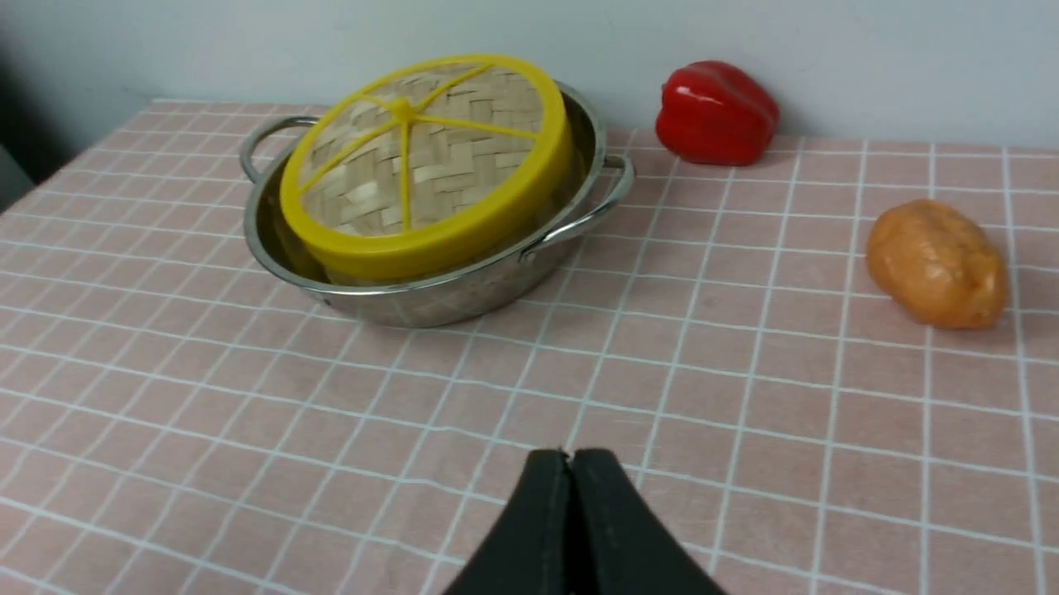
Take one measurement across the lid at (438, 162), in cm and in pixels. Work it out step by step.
Real size ≈ 21.3 cm
Endpoints: (286, 219), (565, 116)
Size in the image = √((565 - 286)² + (219 - 116)²) = 297 px
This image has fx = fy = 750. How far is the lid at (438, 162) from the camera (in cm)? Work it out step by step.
Distance = focal length · real size / size in the image = 750 · 21.3 / 297 = 53.8 cm
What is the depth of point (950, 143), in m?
0.581
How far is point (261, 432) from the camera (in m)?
0.522
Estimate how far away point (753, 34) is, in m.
0.582
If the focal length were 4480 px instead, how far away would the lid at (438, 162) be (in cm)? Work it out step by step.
Distance = focal length · real size / size in the image = 4480 · 21.3 / 297 = 321.3 cm
